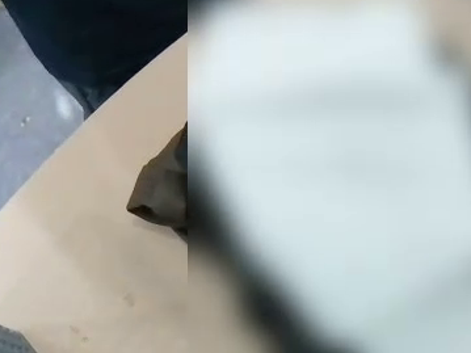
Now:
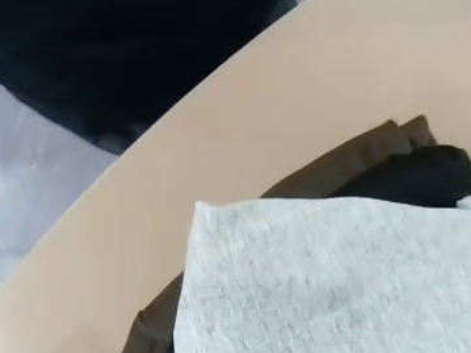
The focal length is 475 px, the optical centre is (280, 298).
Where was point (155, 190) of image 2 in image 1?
[153, 104]
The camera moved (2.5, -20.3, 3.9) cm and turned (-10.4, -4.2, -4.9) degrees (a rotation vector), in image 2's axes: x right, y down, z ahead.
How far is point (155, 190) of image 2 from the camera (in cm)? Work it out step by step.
Same point in image 1: (153, 104)
Lens distortion: too large to triangulate
Estimated depth ≈ 38.2 cm
